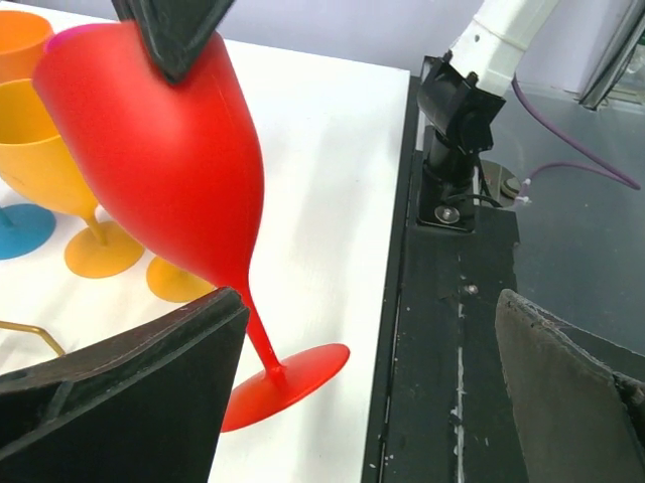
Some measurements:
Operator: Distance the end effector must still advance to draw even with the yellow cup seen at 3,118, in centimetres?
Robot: 20.4 cm
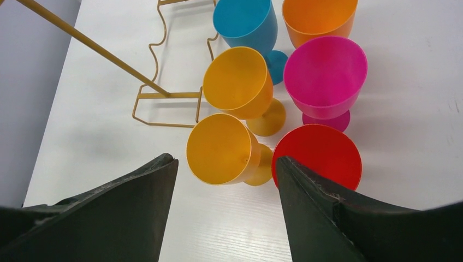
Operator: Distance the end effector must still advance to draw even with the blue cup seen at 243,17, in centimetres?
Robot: 25.3 cm
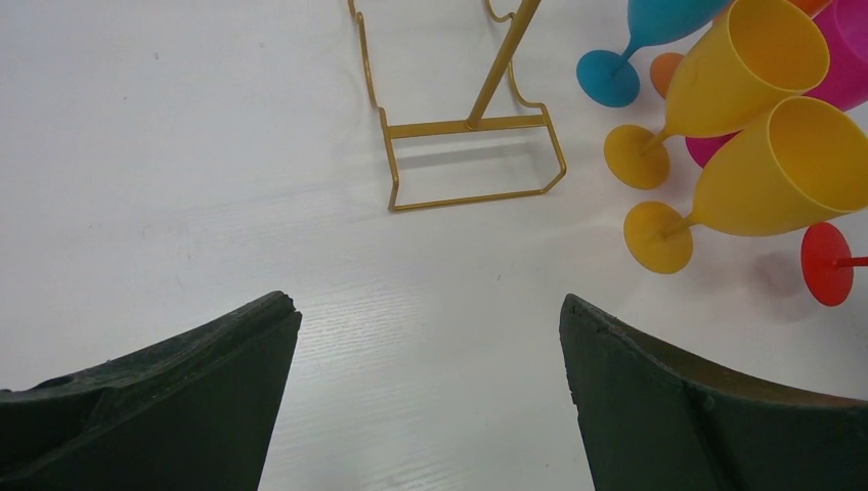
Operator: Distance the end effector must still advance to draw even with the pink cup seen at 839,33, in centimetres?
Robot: 24.7 cm
